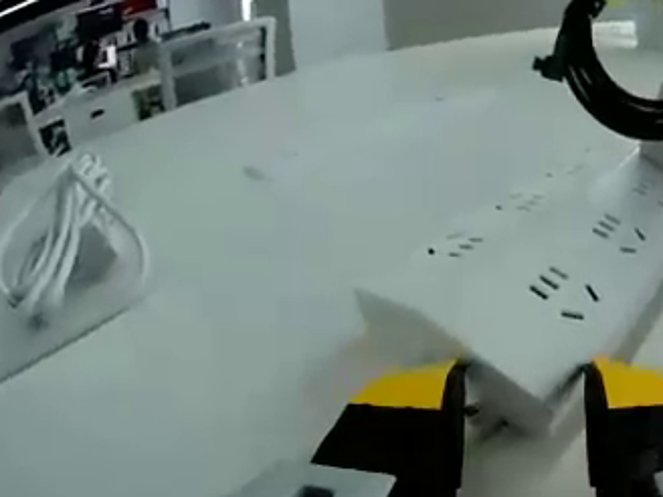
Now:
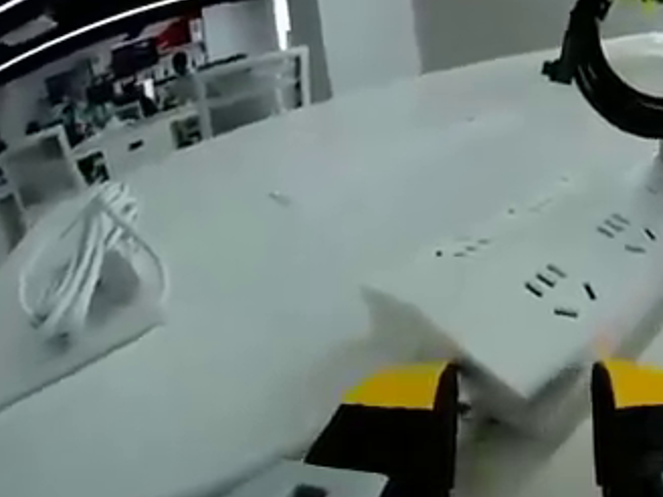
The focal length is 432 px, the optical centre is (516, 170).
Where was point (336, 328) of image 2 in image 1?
[329, 318]
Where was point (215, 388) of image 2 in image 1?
[208, 383]
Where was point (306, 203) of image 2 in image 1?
[282, 184]
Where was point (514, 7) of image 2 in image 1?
out of view
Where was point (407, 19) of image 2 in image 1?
out of view
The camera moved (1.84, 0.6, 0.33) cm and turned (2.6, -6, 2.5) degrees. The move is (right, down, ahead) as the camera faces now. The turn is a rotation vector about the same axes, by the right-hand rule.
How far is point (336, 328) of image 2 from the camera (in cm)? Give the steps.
Match in image 1: (329, 318)
Lens distortion: too large to triangulate
Estimated depth ~ 17.2 cm
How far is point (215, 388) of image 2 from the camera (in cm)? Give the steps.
Match in image 1: (208, 383)
Lens distortion: too large to triangulate
Estimated depth ~ 13.0 cm
